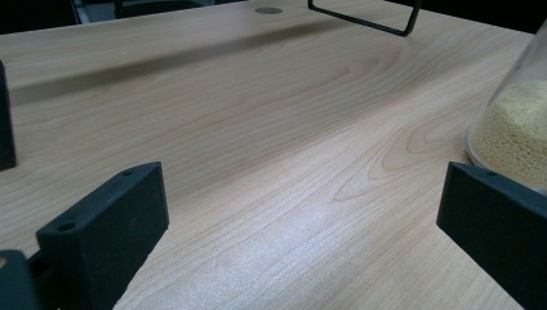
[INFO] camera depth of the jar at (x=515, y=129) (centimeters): 15.7
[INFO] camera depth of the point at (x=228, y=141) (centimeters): 19.3
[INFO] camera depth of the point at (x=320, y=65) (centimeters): 29.2
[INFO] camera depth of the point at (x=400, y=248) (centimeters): 13.5
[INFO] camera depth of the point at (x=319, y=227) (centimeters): 14.2
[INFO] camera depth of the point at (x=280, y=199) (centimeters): 15.5
